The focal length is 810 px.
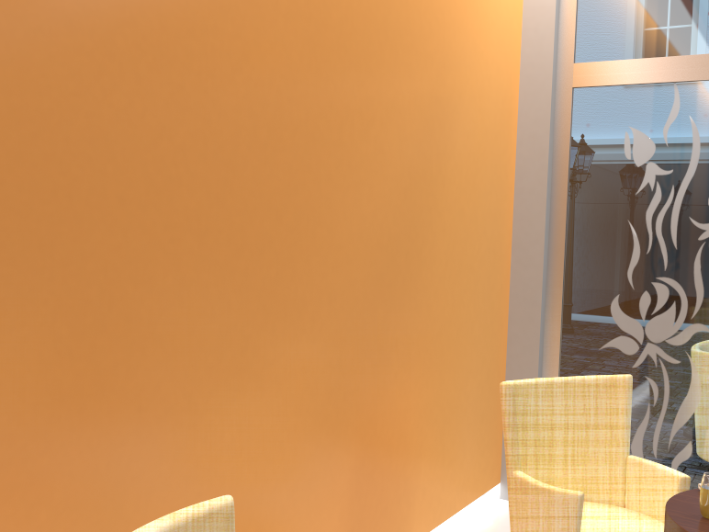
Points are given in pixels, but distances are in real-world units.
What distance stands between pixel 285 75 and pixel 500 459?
3.08 m

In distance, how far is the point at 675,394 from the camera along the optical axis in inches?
181

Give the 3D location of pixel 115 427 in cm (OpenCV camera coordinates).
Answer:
(-66, 44, 223)

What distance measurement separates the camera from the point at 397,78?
11.6 feet

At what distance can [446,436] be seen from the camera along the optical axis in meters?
4.25

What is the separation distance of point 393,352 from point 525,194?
172 centimetres

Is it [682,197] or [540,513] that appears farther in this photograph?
[682,197]

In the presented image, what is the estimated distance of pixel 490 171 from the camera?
4594 millimetres

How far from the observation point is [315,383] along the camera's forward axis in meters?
3.11

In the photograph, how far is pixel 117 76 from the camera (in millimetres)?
2155

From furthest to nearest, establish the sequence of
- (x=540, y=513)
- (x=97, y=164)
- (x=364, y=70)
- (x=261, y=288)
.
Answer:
1. (x=364, y=70)
2. (x=540, y=513)
3. (x=261, y=288)
4. (x=97, y=164)

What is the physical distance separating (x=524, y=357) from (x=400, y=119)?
197cm

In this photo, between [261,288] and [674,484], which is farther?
[674,484]

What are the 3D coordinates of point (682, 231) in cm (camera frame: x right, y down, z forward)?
(182, -19, 456)

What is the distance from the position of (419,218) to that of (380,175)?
432 mm

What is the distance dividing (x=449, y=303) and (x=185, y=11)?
2269 millimetres

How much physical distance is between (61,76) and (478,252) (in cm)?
289

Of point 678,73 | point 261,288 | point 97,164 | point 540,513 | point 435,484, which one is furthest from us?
point 678,73

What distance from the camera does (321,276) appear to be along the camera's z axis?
3.11 meters

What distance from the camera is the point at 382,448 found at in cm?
363

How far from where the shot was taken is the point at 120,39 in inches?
85.0

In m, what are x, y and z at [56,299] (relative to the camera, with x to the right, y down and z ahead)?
(-0.75, 0.09, 2.03)

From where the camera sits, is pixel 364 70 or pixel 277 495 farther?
pixel 364 70
